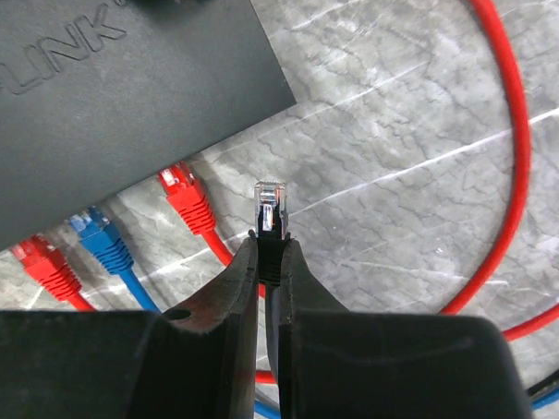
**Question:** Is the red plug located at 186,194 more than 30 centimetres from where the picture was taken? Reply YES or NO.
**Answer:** NO

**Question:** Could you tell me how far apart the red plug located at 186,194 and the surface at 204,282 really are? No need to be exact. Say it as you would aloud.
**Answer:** six centimetres

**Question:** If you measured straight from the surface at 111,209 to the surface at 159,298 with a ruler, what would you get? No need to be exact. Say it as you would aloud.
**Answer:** five centimetres

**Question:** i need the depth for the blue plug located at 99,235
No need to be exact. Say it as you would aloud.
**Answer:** sixteen centimetres

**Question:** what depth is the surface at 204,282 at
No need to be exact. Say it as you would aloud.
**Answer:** nineteen centimetres

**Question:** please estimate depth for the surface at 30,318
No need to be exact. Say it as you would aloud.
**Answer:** three centimetres

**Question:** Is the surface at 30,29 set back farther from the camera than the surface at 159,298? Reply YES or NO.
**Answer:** NO

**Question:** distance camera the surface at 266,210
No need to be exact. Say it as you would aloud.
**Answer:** fourteen centimetres

